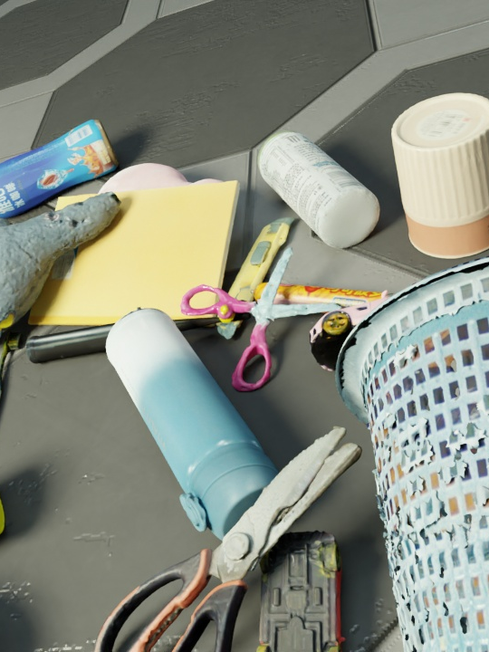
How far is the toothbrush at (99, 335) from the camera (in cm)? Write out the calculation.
Opposite edges: (25, 351), (246, 314)
Physical span across the view ≈ 19.9 cm
Span in the image = √((246 − 25)² + (351 − 314)²) = 224 px
Focal length ≈ 830 px
Depth = focal length × physical span ÷ span in the image = 830 × 19.9 ÷ 224 = 73.7 cm
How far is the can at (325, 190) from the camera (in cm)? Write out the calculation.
Opposite edges: (268, 137), (367, 236)
Physical span across the view ≈ 13.1 cm
Span in the image = √((367 − 268)² + (236 − 137)²) = 140 px
Depth = focal length × physical span ÷ span in the image = 830 × 13.1 ÷ 140 = 77.7 cm
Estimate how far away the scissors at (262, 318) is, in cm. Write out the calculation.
Opposite edges: (231, 382), (341, 306)
Physical span across the view ≈ 10.9 cm
Span in the image = √((341 − 231)² + (382 − 306)²) = 134 px
Depth = focal length × physical span ÷ span in the image = 830 × 10.9 ÷ 134 = 67.5 cm
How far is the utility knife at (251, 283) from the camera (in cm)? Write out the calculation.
Opposite edges: (284, 217), (221, 335)
Physical span across the view ≈ 12.1 cm
Span in the image = √((284 − 221)² + (335 − 217)²) = 134 px
Depth = focal length × physical span ÷ span in the image = 830 × 12.1 ÷ 134 = 74.9 cm
